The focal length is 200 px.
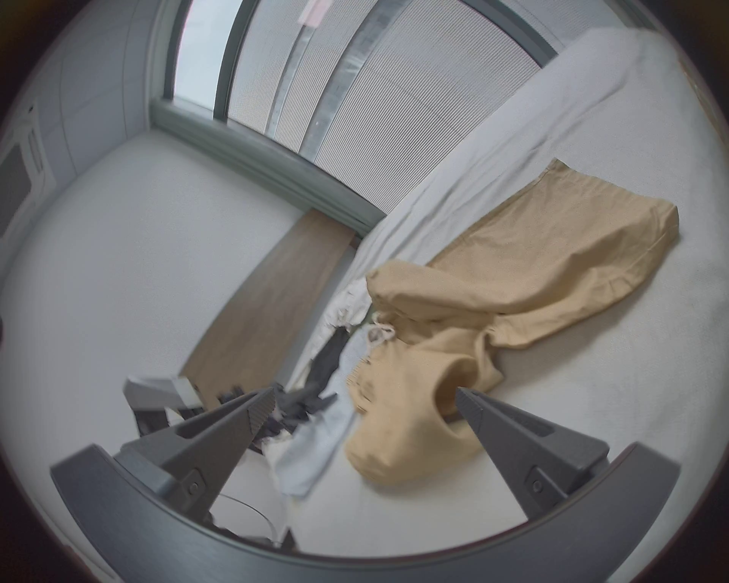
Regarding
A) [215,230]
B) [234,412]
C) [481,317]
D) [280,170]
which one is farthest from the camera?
[280,170]

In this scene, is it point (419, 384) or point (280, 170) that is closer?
point (419, 384)

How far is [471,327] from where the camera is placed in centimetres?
19.5

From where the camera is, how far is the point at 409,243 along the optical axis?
577 mm

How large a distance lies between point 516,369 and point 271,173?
1.60 m

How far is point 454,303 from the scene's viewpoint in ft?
0.66

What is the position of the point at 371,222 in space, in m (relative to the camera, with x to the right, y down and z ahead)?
(0.055, -0.500, 1.364)

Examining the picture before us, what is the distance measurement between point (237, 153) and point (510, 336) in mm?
1773

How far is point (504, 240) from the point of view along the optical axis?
247 mm

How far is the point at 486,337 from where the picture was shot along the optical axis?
6.56 inches

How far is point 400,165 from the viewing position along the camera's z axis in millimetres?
1083

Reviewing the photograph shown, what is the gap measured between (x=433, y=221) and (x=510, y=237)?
11.68 inches

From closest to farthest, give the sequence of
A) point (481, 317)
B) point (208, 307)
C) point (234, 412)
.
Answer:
point (234, 412), point (481, 317), point (208, 307)

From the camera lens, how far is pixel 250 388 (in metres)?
0.77

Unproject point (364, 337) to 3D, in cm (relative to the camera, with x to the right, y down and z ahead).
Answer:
(0.2, 10.1, 43.7)

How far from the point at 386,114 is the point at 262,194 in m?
1.03

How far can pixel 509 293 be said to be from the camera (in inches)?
6.27

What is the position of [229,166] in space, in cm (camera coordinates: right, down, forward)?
(-106.8, -100.9, 121.5)

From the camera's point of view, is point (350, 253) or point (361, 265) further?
point (350, 253)

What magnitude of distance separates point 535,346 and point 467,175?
20.51 inches

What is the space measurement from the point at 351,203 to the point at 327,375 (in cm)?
115.3

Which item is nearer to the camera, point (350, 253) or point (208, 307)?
point (208, 307)

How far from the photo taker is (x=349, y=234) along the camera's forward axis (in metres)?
1.45
